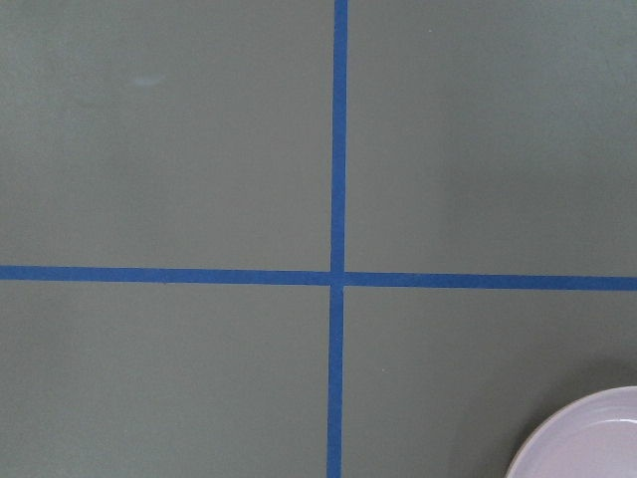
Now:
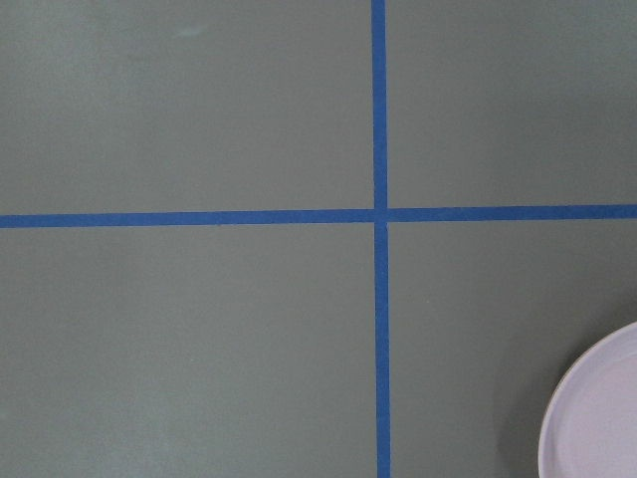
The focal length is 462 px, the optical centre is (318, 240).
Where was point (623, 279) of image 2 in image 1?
[574, 350]
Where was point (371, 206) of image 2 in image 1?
[328, 269]
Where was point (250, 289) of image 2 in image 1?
[195, 353]
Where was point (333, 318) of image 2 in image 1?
[284, 386]
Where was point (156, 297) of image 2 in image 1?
[91, 360]
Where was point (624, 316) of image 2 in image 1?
[576, 387]
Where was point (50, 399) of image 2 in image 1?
out of view
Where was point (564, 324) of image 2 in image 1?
[519, 395]
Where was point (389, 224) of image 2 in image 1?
[346, 288]
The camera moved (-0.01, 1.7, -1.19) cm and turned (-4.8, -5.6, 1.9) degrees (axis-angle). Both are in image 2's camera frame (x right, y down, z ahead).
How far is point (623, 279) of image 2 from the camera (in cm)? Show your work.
Match in image 1: (574, 350)
Lens distortion: small
Corrected for the turn = (574, 350) rotated by (4.8, 5.6, -1.9) degrees = (635, 306)
Parallax in y = 306 - 279 = 27 px
Pixels from centre = 306 - 240 = 66 px
Depth = (focal length * move down - pixels from centre * move ahead) / parallax = (462 * 1.7 - 66 * (-1.19)) / 27 = (785.4 - (-78.54)) / 27 = 863.94 / 27 = 32.0 cm
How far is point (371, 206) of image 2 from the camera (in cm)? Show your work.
Match in image 1: (328, 269)
Lens distortion: small
Corrected for the turn = (328, 269) rotated by (4.8, 5.6, -1.9) degrees = (374, 229)
Parallax in y = 229 - 206 = 23 px
Pixels from centre = 229 - 240 = -11 px
Depth = (focal length * move down - pixels from centre * move ahead) / parallax = (462 * 1.7 - (-11) * (-1.19)) / 23 = (785.4 - 13.09) / 23 = 772.31 / 23 = 33.6 cm
